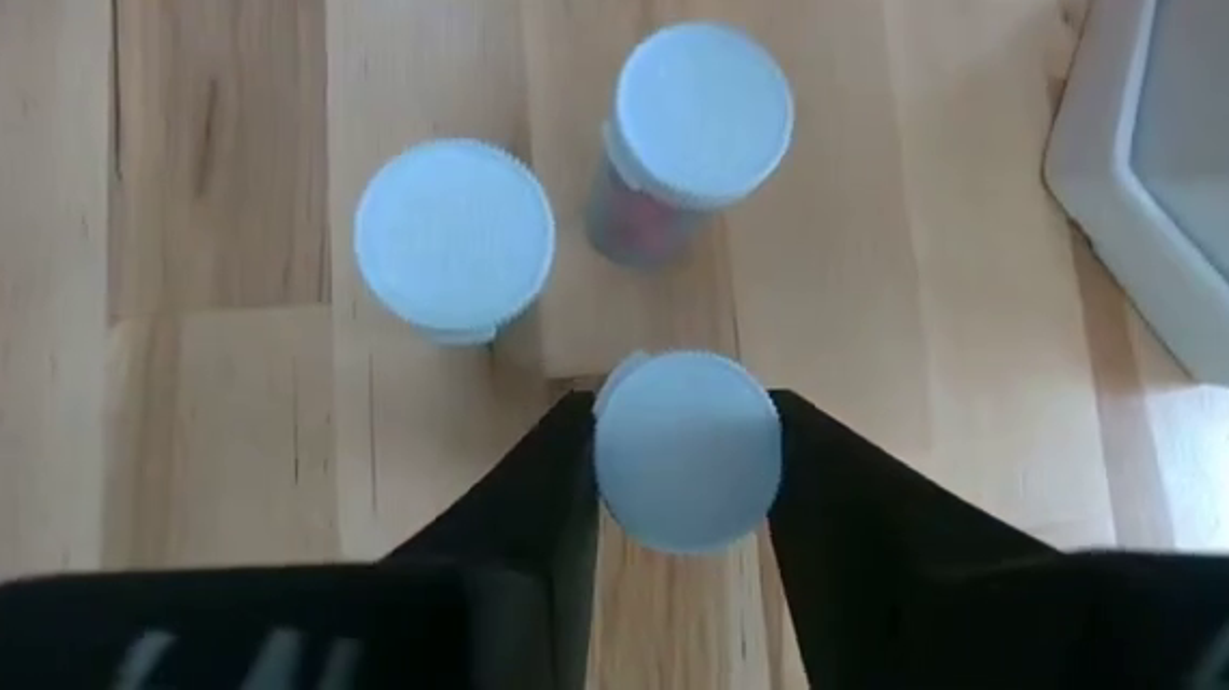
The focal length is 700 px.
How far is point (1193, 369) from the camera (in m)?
0.172
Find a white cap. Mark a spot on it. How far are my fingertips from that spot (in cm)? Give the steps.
Where the fingertips would meet: at (691, 423), depth ≈ 10.9 cm
White cap: at (686, 451), depth ≈ 9.3 cm
Forward = object depth - fingertip depth = 9.3 - 10.9 = -1.6 cm
Right of the fingertips ≈ -0.2 cm
Down from the fingertips ≈ 0.1 cm
Straight-line distance = sqrt(forward^2 + right^2 + down^2) = sqrt((-1.6)^2 + (-0.2)^2 + 0.1^2) = 1.6 cm
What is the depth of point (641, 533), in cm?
9.2
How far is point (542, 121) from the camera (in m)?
0.159
